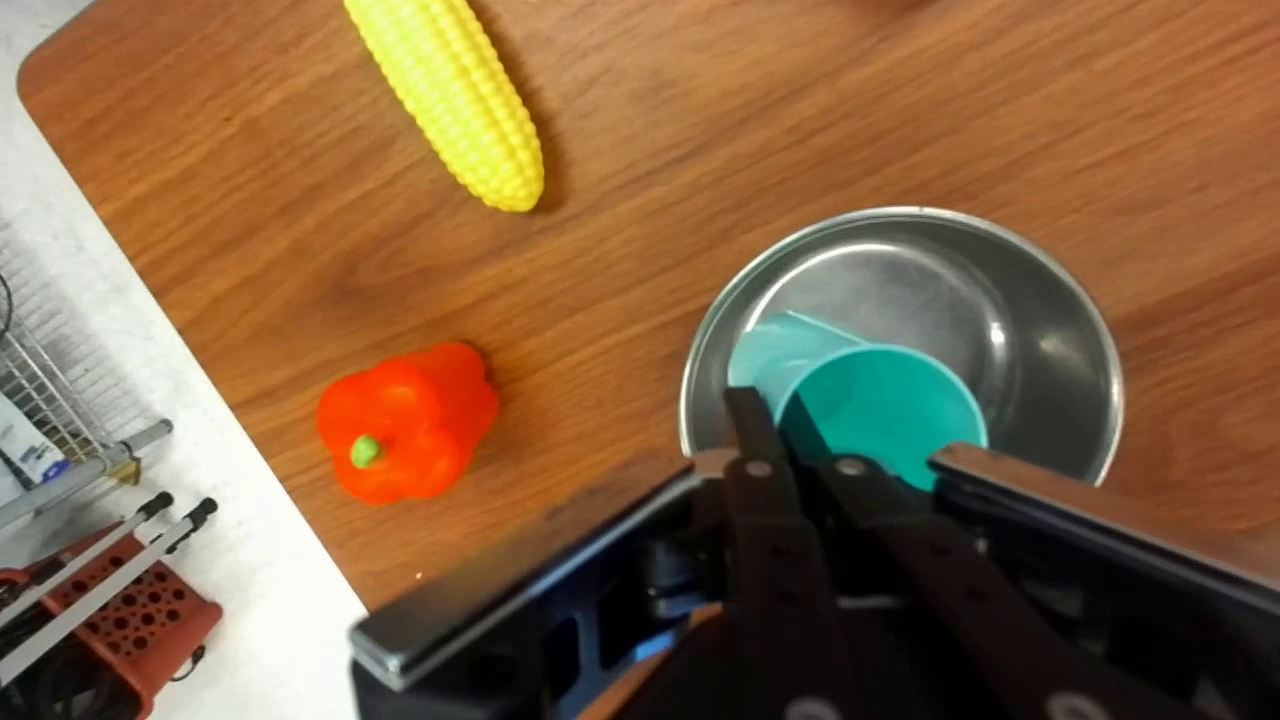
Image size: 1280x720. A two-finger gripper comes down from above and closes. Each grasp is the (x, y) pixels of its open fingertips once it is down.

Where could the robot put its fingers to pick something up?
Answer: [[331, 342], [480, 499]]

